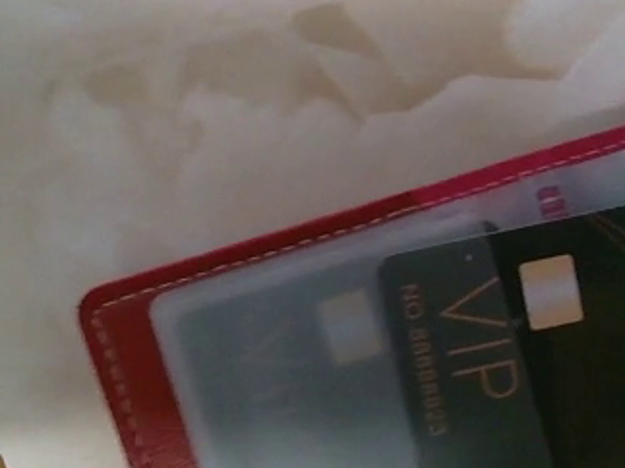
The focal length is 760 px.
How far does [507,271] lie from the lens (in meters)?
0.123

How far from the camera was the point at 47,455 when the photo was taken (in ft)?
0.444

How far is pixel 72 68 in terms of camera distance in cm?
13.0

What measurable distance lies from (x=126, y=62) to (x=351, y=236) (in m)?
0.047

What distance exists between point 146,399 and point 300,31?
0.221 ft

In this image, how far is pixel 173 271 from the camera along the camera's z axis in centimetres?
13.2

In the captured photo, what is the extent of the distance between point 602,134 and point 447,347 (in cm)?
4.5

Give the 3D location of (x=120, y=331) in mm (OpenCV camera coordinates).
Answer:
(-32, 16, 132)

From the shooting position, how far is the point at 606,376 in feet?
0.404

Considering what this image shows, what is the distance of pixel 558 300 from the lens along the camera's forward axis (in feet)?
0.403

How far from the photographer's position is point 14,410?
0.135 m

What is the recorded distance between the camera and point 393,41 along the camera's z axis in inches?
5.01

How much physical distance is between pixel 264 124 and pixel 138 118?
0.069ft

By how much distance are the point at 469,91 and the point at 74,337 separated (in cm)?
7.9

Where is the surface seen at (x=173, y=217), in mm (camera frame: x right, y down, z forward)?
(-23, -3, 131)

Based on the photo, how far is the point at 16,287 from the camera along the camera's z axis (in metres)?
0.133

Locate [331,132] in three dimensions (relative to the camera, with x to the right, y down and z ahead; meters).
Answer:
(0.003, -0.017, 0.129)
